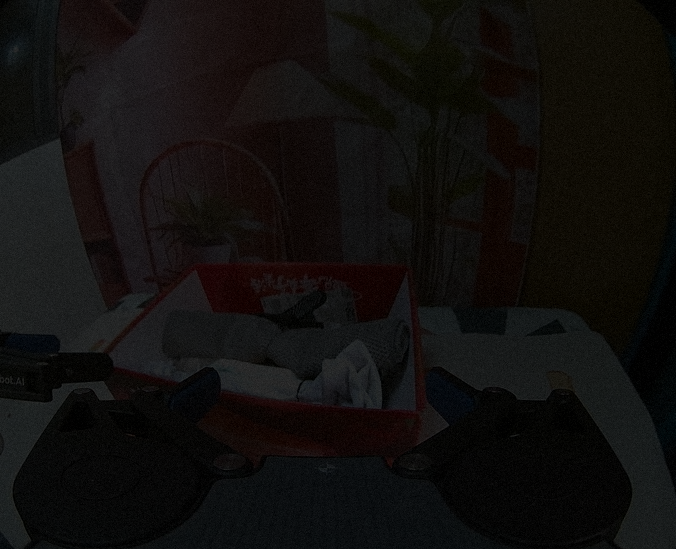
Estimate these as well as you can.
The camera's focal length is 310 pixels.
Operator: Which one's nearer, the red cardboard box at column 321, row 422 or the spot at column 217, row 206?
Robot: The red cardboard box at column 321, row 422.
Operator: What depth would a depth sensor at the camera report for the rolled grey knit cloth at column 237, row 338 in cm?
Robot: 36.5 cm.
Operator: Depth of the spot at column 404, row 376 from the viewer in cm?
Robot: 27.6 cm.
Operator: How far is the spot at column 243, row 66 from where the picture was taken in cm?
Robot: 51.4 cm.
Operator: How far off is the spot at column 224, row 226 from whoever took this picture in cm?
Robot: 72.2 cm.
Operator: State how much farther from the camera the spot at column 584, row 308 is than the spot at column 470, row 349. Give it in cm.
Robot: 9.6 cm.
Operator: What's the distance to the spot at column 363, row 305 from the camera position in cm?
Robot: 44.1 cm.
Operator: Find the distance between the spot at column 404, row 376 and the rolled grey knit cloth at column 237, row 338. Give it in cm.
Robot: 20.0 cm.
